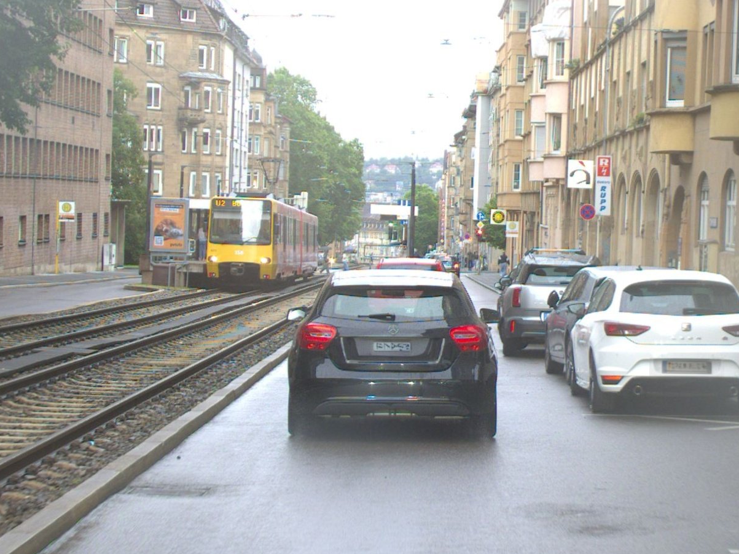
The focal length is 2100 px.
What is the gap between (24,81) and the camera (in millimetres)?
40889

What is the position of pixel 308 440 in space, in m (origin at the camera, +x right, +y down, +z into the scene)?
(-0.50, 1.33, 17.20)

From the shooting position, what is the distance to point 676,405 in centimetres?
2205

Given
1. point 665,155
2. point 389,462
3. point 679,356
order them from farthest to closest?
1. point 665,155
2. point 679,356
3. point 389,462

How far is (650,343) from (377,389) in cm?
448

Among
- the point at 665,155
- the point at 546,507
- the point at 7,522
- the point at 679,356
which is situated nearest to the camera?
the point at 7,522

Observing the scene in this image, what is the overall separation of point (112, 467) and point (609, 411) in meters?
7.26

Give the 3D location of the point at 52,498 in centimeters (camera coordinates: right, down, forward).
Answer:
(-204, 142, 1359)

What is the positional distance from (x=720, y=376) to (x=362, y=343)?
4.83m

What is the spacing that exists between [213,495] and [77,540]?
2.43 metres

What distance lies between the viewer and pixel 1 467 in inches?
610

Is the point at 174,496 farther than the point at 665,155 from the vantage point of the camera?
No

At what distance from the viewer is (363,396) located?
16.9 m

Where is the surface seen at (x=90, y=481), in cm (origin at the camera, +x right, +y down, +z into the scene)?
(-187, 136, 1412)

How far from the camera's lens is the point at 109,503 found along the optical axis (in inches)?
494

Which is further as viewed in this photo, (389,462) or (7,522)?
(389,462)

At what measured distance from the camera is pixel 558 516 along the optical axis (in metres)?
12.9

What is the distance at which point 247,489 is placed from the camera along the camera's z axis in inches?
549

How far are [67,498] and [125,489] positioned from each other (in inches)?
14.3

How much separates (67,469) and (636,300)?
7.54 m

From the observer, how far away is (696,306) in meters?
20.4

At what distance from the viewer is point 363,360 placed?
16.8 meters

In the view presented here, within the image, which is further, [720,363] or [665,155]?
[665,155]
